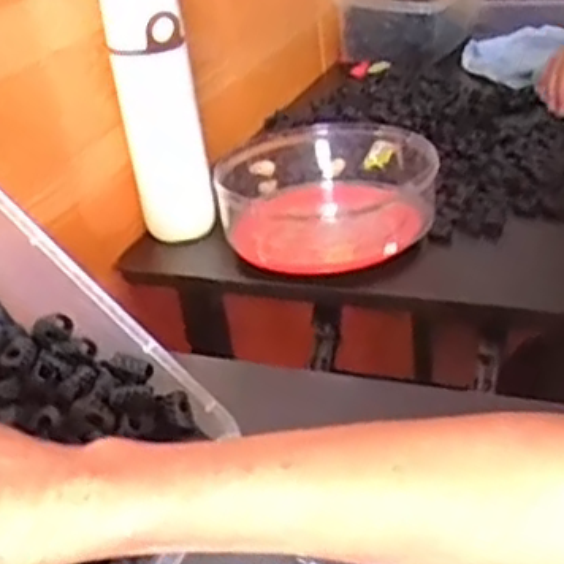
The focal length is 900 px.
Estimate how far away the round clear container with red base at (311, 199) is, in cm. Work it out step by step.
Edge pixels: (215, 197), (436, 197)
Actual size: about 20.5 cm
Size in the image = 436 - 215 = 221 px
Depth = focal length * actual size / size in the image = 900 * 20.5 / 221 = 83.5 cm
